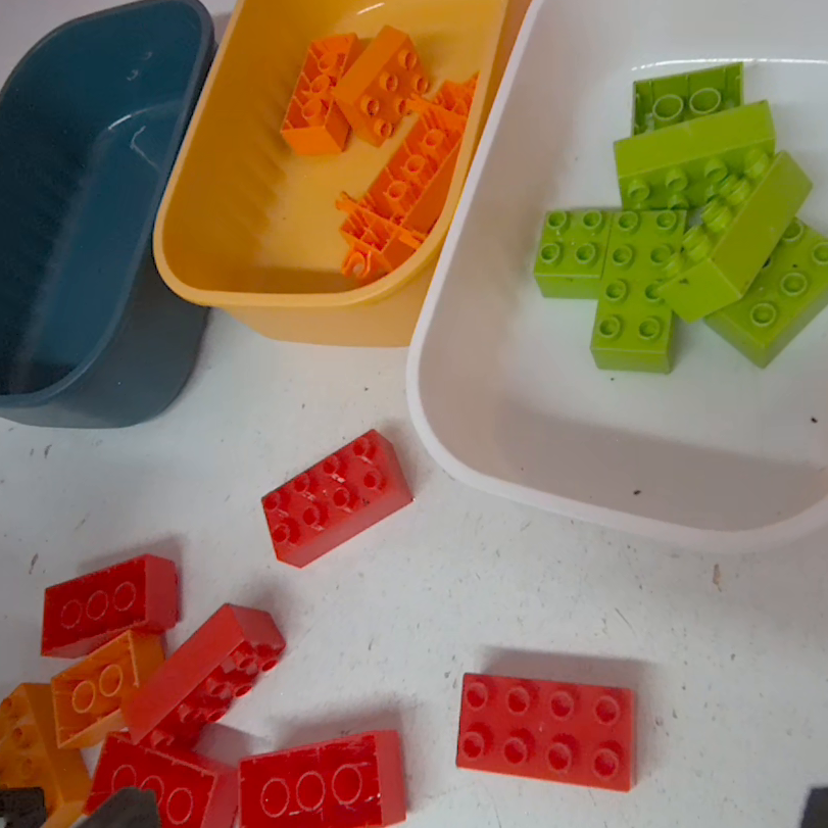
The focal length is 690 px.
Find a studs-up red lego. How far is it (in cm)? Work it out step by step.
Position in the image: (540, 729)
Edge pixels: (459, 723), (634, 740)
Size in the image = √((634 - 459)² + (740 - 723)²) = 176 px
Real size ≈ 6.4 cm
Distance = focal length · real size / size in the image = 690 · 6.4 / 176 = 25.1 cm
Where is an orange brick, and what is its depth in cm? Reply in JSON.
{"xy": [15, 733], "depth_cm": 32.3}
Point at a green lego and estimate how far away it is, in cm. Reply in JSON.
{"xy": [806, 274], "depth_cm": 26.5}
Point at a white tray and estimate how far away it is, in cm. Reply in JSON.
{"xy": [724, 456], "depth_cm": 27.4}
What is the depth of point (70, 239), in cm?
46.2
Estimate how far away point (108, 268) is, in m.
0.44
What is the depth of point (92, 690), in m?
0.32
